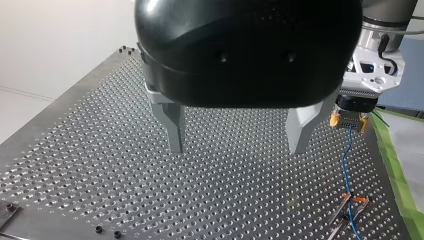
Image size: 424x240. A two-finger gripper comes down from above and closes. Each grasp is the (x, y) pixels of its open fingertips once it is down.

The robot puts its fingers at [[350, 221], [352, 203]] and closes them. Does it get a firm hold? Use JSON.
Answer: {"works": true}

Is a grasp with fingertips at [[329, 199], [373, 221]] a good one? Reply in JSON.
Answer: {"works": true}

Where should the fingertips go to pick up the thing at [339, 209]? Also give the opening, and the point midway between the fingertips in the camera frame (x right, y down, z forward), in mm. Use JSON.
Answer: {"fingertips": [[347, 221], [352, 201]], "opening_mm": 41, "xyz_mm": [180, 110, 409]}

